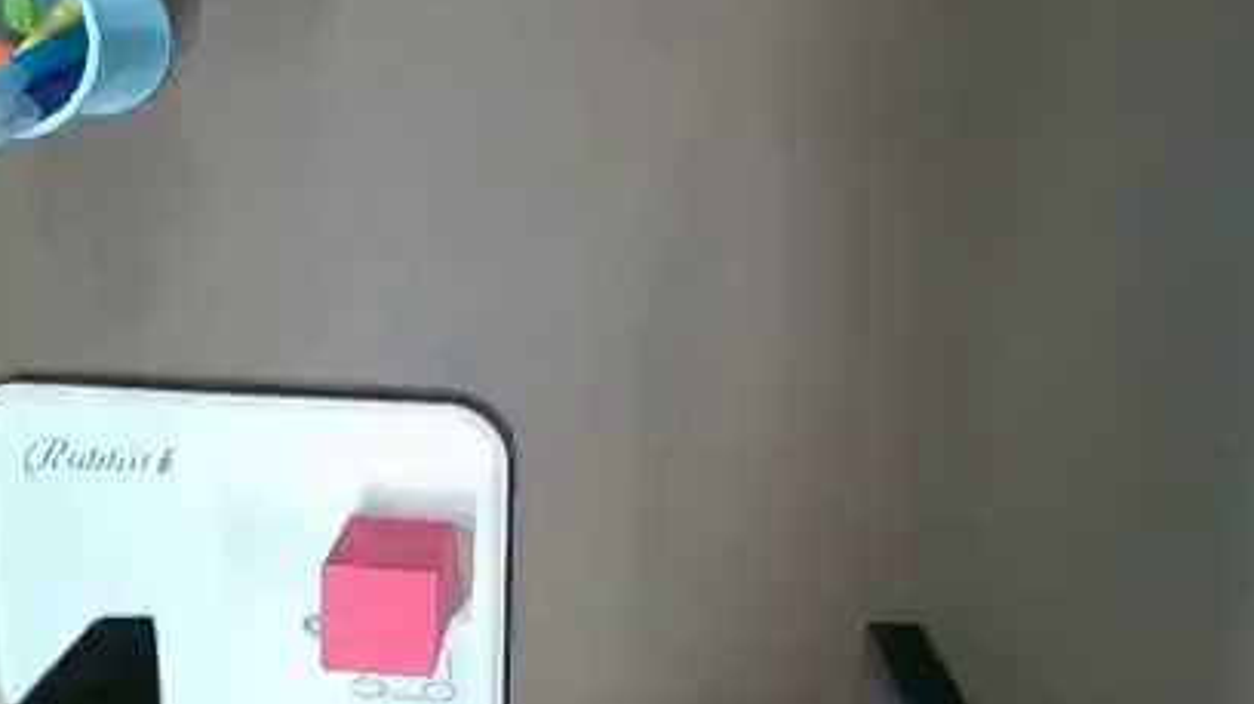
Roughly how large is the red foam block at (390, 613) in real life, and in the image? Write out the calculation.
Physical size ≈ 8.4 cm
Opposite edges: (384, 677), (399, 518)
Size in pixels = √((399 - 384)² + (677 - 518)²) = 160 px
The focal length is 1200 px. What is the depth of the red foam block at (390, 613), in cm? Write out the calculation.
Distance = focal length × physical size / size in pixels = 1200 × 8.4 / 160 = 63.0 cm
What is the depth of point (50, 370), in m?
0.662
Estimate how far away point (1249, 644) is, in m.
0.663
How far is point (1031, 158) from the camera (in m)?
0.618
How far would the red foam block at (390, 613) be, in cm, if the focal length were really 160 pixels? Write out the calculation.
Distance = focal length × physical size / size in pixels = 160 × 8.4 / 160 = 8.4 cm
